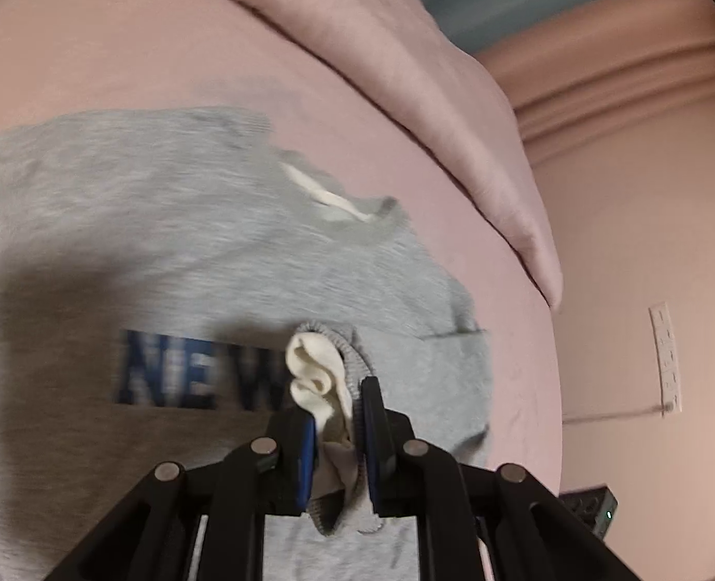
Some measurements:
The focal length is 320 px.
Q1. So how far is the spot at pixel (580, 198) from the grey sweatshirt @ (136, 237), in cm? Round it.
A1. Straight line: 150 cm.

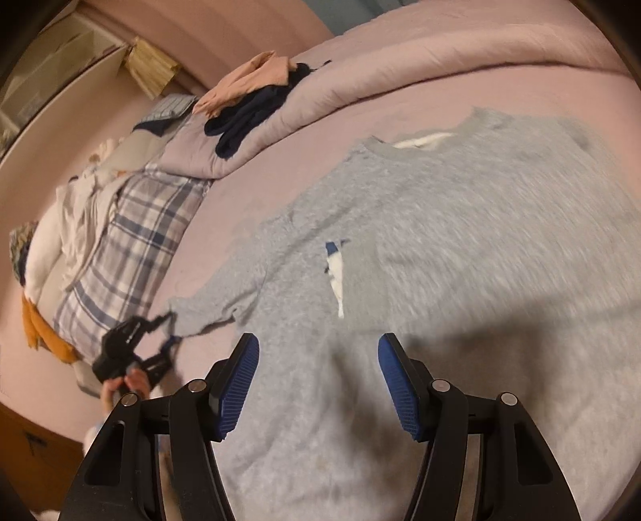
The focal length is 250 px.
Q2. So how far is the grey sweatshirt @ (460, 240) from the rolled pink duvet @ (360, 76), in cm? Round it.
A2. Straight line: 34 cm.

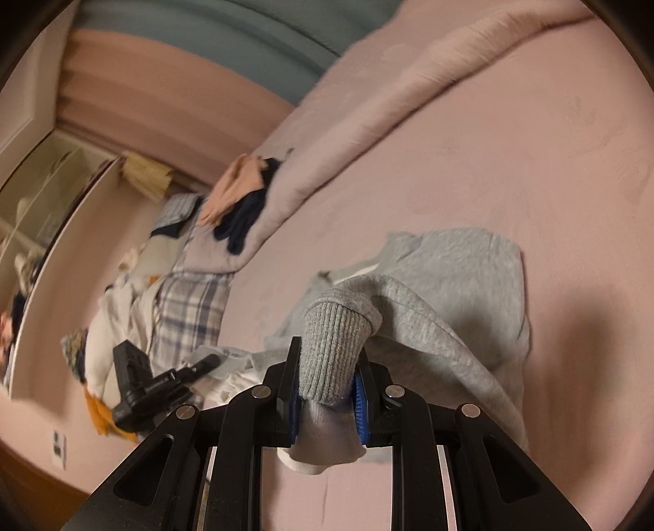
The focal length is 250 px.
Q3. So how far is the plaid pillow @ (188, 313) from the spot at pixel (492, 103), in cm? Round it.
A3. Straight line: 95 cm.

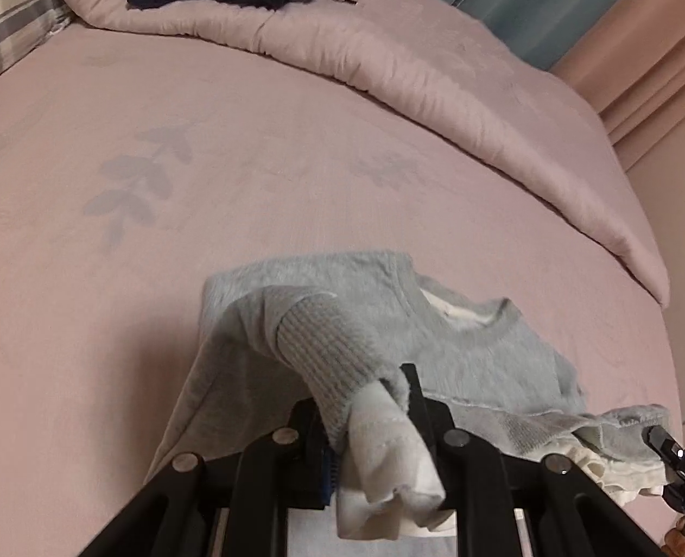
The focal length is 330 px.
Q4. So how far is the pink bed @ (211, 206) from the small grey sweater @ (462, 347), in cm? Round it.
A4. Straight line: 25 cm.

